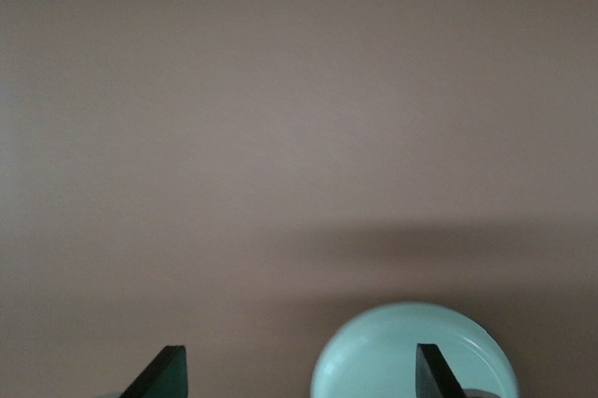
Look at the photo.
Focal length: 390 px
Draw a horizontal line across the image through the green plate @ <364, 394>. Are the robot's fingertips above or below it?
The robot's fingertips appear above the green plate @ <364, 394> in the image.
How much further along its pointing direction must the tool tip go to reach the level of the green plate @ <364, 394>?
Roughly 158 millimeters ahead of the tips.
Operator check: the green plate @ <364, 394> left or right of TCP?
Easy: right.
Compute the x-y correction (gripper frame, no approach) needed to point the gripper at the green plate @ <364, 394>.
It's 43 millimeters right and 114 millimeters down in the gripper's frame.
